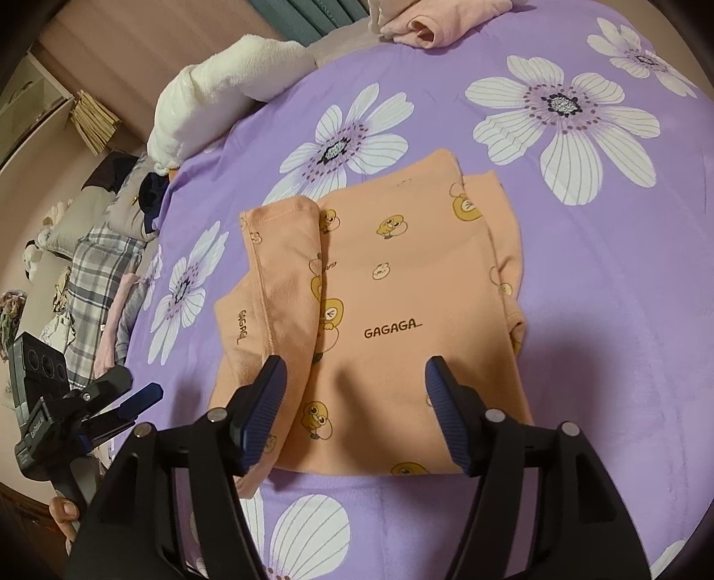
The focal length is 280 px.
Query: What distance separates the white plush blanket from the camera?
Result: 36.9 centimeters.
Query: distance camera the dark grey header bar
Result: I don't see any dark grey header bar in this image.
